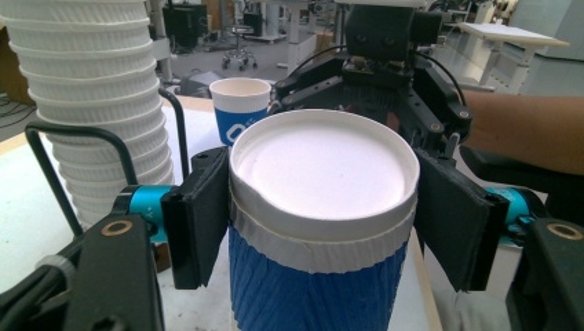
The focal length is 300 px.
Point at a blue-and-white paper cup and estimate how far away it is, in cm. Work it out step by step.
Position in the image: (325, 168)
Opposite edges: (232, 220), (412, 220)
Apparent size = 412 - 232 = 180 px
Real size ≈ 5.2 cm
Depth = focal length * real size / apparent size = 300 * 5.2 / 180 = 8.7 cm
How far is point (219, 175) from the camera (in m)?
0.088
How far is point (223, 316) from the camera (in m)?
0.218
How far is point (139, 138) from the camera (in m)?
0.206
